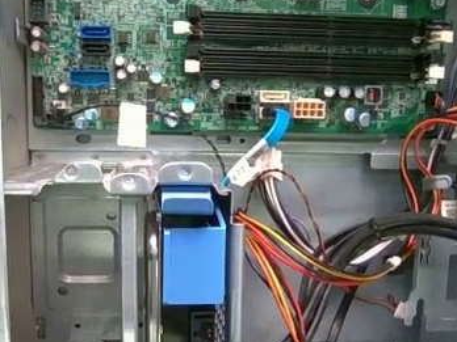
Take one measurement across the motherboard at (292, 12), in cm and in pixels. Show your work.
Physical span ≈ 24.1 cm
Edge pixels: (28, 12), (444, 12)
Span in the image = 444 − 28 = 416 px
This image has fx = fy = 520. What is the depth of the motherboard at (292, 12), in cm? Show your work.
Distance = focal length × physical span ÷ span in the image = 520 × 24.1 ÷ 416 = 30.1 cm
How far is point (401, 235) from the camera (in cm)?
30.1
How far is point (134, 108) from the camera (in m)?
0.254
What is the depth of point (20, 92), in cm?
27.8
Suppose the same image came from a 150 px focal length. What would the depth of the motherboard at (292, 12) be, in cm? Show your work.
Distance = focal length × physical span ÷ span in the image = 150 × 24.1 ÷ 416 = 8.7 cm
